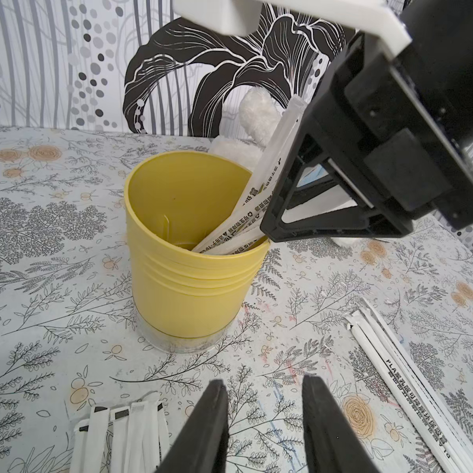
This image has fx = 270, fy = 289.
Exercise: find the lateral displacement from the fingertips to the yellow storage cup.
[a] right: 73 mm
[b] left: 73 mm
b
How far should the fingers shift up or down, in the wrist frame, to be in line with the yellow storage cup? A rough figure will do.
up: 13 mm
how far is the yellow storage cup in front of gripper along the direction its pointing
[a] 374 mm
[b] 185 mm
b
